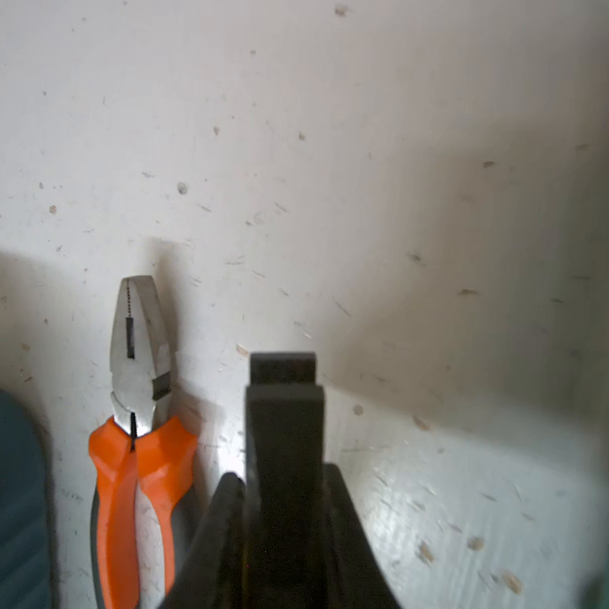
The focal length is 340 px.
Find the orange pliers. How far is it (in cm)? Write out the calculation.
Position in the image: (142, 447)
Opposite edges: (88, 443), (196, 441)
Size in pixels = sqrt((196 - 88)^2 + (443 - 441)^2) = 108 px
Actual size: about 4.4 cm
Distance = focal length * actual size / size in pixels = 340 * 4.4 / 108 = 13.9 cm
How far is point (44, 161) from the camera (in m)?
0.16
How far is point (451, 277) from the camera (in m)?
0.11
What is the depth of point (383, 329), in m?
0.12
